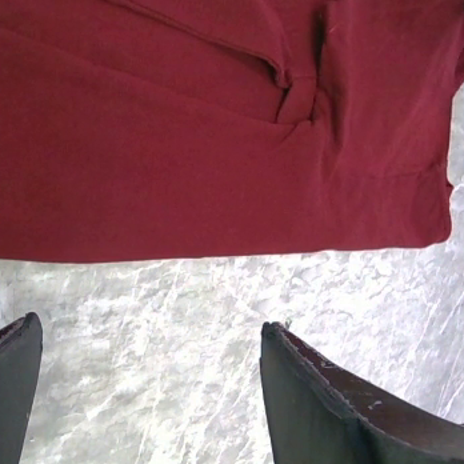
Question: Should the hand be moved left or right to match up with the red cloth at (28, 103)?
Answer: Left.

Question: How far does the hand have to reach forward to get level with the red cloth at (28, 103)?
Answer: 0.153 m.

